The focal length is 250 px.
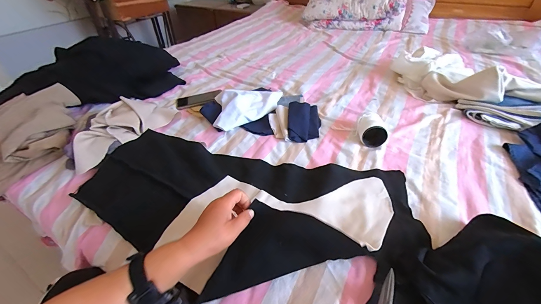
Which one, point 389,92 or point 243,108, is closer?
point 243,108

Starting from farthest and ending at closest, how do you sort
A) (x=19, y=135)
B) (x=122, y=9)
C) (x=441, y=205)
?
(x=122, y=9), (x=19, y=135), (x=441, y=205)

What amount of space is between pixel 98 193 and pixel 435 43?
1633 millimetres

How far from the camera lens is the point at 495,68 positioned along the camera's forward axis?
70.7 centimetres

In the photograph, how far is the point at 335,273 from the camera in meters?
0.405

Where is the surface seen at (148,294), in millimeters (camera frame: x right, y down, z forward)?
(-161, 188, 330)

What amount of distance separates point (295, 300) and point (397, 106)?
683 millimetres

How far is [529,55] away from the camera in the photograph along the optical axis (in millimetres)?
1099

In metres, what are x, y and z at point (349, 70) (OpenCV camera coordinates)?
(0.335, -0.347, 1.059)

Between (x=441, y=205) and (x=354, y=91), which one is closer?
(x=441, y=205)

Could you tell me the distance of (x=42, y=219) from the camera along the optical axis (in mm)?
578

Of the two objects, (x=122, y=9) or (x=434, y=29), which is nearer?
(x=434, y=29)

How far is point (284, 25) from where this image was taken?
165.6cm

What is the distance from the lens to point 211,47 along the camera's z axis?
1304 mm

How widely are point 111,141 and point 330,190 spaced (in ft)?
1.791

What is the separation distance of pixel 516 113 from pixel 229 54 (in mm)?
1079

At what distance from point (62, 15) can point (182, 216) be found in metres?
2.435

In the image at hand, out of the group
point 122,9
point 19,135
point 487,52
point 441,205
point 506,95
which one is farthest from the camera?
point 122,9

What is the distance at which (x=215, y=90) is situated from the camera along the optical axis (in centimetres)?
93.8

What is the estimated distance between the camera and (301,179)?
1.833 feet

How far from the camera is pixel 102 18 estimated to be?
1.921 m

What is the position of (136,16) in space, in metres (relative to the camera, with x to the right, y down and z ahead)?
(-1.055, -1.065, 1.965)

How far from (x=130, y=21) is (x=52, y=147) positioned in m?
1.746
